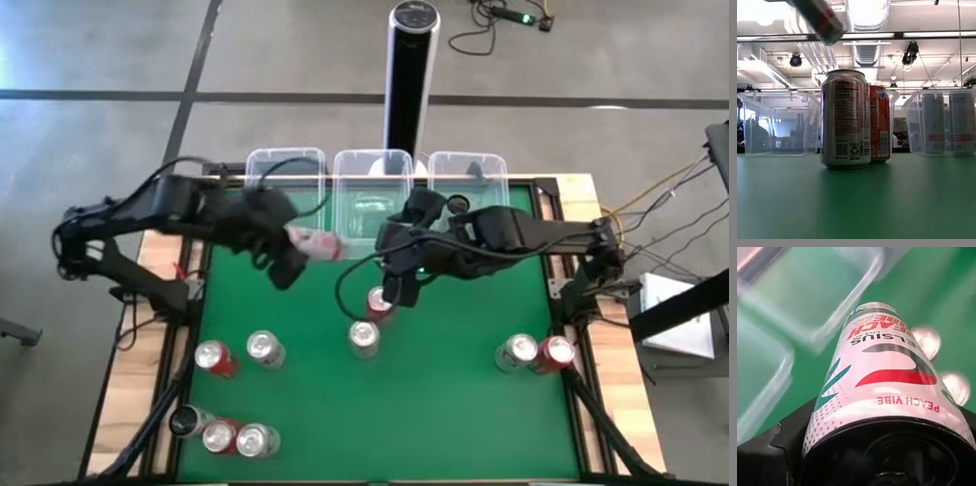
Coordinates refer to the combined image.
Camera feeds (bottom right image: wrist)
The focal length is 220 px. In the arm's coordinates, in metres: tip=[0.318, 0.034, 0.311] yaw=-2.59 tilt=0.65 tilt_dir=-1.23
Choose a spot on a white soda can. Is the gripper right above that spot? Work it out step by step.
White soda can: at (888, 373)
Going straight down, the gripper lands at: (879, 406)
Error right in the picture ≈ -0.006 m (measured parallel to the ground, though from here the point appears right of the landing spot)
Error up in the picture ≈ 0.007 m
Picture right, in the arm's axes = (cos(yaw), sin(yaw)) = (cos(-2.59), sin(-2.59)) = (-0.852, -0.524)
Picture up, in the arm's axes = (-sin(yaw), cos(yaw)) = (0.524, -0.852)
Move = error right · picture right + error up · picture up = -0.006 · (-0.852, -0.524) + 0.007 · (0.524, -0.852) = (0.009, -0.003) m
New position = tip + move = (0.318, 0.034) + (0.009, -0.003) = (0.327, 0.031) m
Distance to move = √(0.009² + (-0.003)²) = 0.009 m
Lined up (within 0.02 m)? 0.009 < 0.02, so yes
